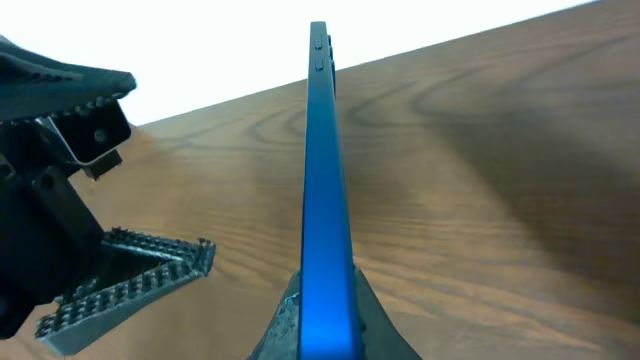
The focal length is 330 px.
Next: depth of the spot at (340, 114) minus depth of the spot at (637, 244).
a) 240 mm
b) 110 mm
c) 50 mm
a

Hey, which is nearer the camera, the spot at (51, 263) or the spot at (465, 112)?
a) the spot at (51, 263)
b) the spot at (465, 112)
a

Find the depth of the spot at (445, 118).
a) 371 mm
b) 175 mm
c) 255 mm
a

